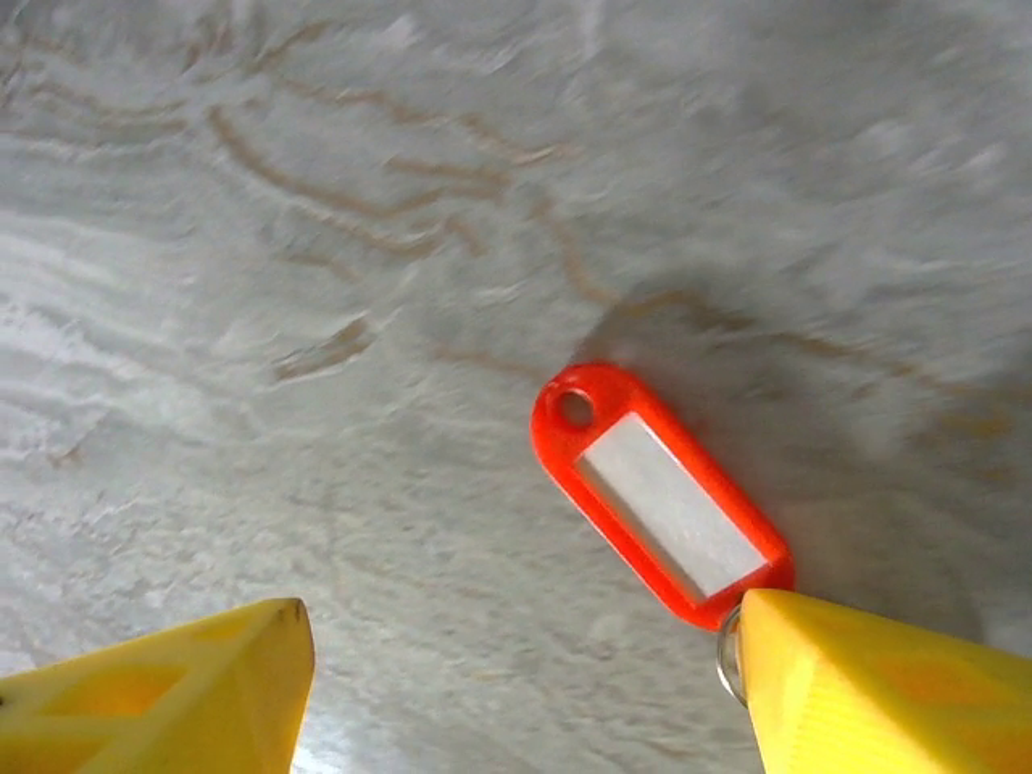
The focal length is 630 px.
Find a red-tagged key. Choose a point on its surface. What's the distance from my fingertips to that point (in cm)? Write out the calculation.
Where the fingertips would meet: pixel (525, 626), depth ≈ 9.3 cm
Red-tagged key: pixel (610, 444), depth ≈ 9.9 cm
Forward = object depth - fingertip depth = 9.9 - 9.3 = 0.6 cm
Right of the fingertips ≈ 1.3 cm
Down from the fingertips ≈ -2.6 cm
Total distance = sqrt(forward^2 + right^2 + down^2) = sqrt(0.6^2 + 1.3^2 + (-2.6)^2) = 3.0 cm
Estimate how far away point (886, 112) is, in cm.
8.0
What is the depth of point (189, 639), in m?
0.078
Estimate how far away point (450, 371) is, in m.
0.108
